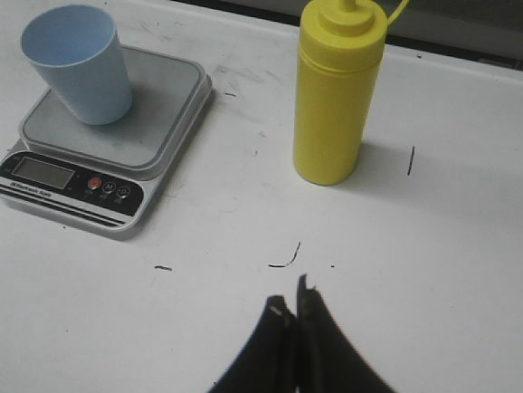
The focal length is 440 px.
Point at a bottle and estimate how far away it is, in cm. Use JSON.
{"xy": [342, 32], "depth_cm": 29.9}
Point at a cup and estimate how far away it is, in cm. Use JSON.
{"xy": [71, 44], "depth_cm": 39.4}
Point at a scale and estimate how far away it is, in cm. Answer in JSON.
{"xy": [71, 172], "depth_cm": 41.3}
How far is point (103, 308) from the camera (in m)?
0.373
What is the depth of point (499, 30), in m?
0.502
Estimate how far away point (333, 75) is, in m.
0.316
